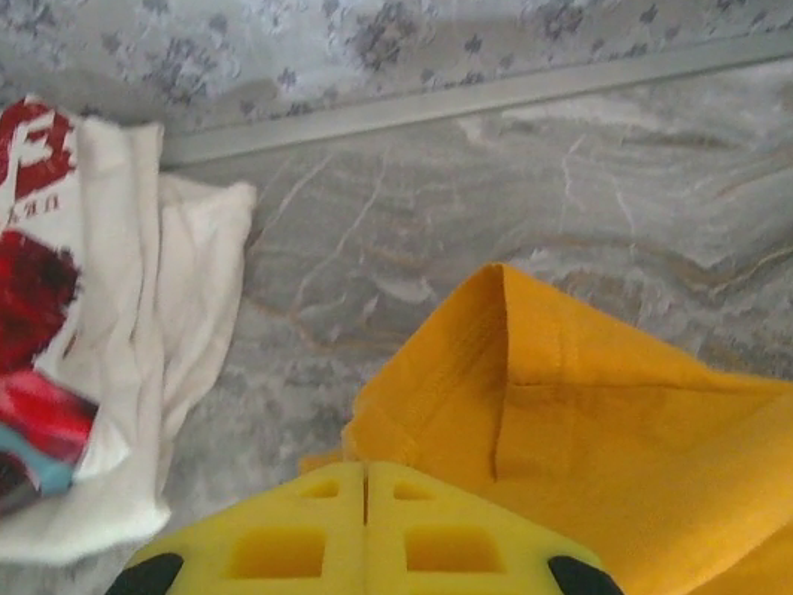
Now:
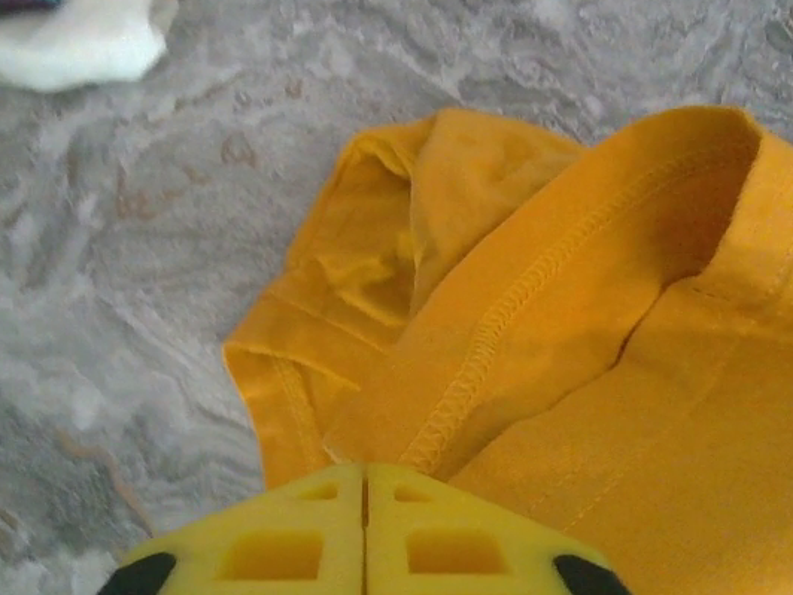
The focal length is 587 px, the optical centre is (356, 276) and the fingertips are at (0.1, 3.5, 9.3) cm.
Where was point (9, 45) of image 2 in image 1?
[25, 543]
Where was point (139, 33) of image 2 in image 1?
[147, 514]
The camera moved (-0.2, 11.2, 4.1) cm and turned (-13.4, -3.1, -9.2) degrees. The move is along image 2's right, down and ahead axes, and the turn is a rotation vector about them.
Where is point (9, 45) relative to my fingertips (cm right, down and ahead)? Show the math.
In image 1: (25, 543)
Lens distortion: small
Without the rotation = (25, 543) rotated by (13.4, 3.1, 9.2) degrees = (60, 339)
Shift in y = 339 − 45 = 294 px
Pixels from centre = 339 − 276 = 63 px
Depth = (focal length × move down − pixels from centre × move ahead) / shift = (587 × 11.2 − 63 × 4.1) / 294 = (6574.4 − 258.3) / 294 = 6316.1 / 294 = 21.5 cm
Right of the camera ≈ -12.9 cm
Down from the camera ≈ -8.6 cm
Offset = (right, down, depth) − fingertips = (-12.9, -8.6, 21.5) − (0.1, 3.5, 9.3) = (-13.0, -12.1, 12.2) cm
Between the fingers? no
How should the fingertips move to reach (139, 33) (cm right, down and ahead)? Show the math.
In image 1: (147, 514)
Lens distortion: small
Without the rotation = (147, 514) rotated by (13.4, 3.1, 9.2) degrees = (171, 333)
Shift in y = 333 − 33 = 300 px
Pixels from centre = 333 − 276 = 57 px
Depth = (focal length × move down − pixels from centre × move ahead) / shift = (587 × 11.2 − 57 × 4.1) / 300 = (6574.4 − 233.7) / 300 = 6340.7 / 300 = 21.1 cm
Right of the camera = (x − centre x) × depth / focal length = (139 − 356) × 21.1 / 587 = -7.8 cm
Down from the camera = (y − centre y) × depth / focal length = (33 − 276) × 21.1 / 587 = -8.7 cm
Offset = (right, down, depth) − fingertips = (-7.8, -8.7, 21.1) − (0.1, 3.5, 9.3) = (-7.9, -12.2, 11.8) cm
Between the fingers? no
